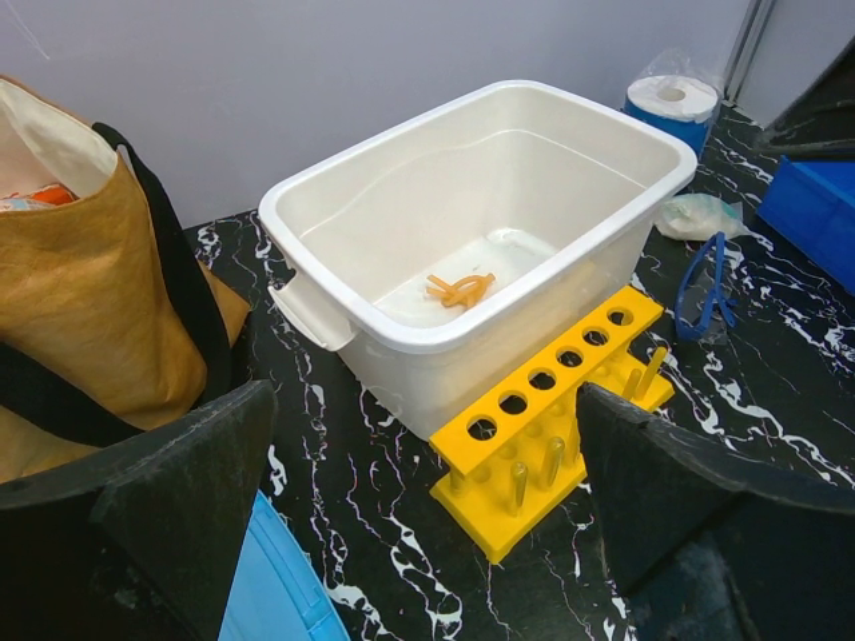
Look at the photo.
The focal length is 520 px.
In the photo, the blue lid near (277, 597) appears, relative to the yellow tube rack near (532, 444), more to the left.
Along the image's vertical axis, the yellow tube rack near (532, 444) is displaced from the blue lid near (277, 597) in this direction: up.
